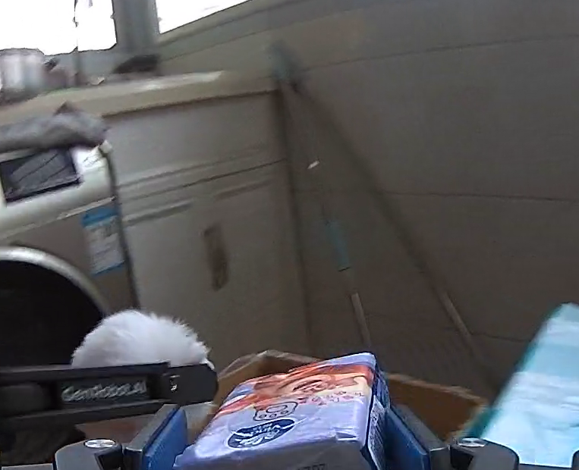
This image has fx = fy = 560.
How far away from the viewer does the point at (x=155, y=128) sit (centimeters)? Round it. 109 cm, roughly.
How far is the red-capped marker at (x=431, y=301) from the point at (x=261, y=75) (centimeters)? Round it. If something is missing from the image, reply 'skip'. skip
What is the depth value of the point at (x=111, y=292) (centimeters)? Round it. Its depth is about 92 cm.
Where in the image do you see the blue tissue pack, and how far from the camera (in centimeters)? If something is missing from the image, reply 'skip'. (x=291, y=446), 10 cm
